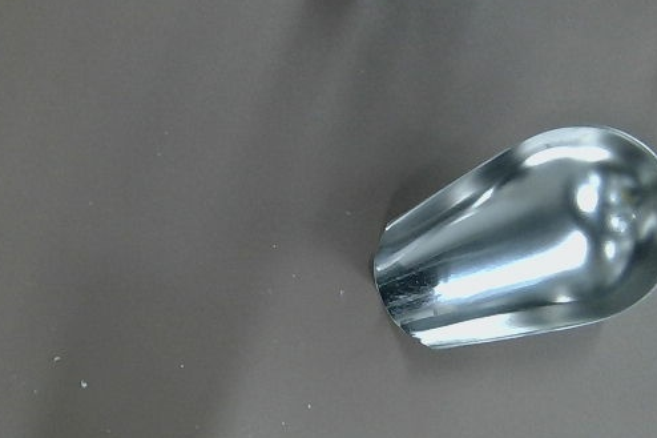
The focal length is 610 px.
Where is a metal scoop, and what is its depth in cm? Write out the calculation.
Position in the image: (536, 238)
Edges: (545, 131), (583, 325)
Apparent size = sqrt((583 - 545)^2 + (325 - 131)^2) = 198 px
Real size: about 10.2 cm
Distance = focal length * real size / apparent size = 610 * 10.2 / 198 = 31.4 cm
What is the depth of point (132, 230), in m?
0.322
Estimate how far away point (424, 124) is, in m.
0.333
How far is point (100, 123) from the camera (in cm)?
32.3
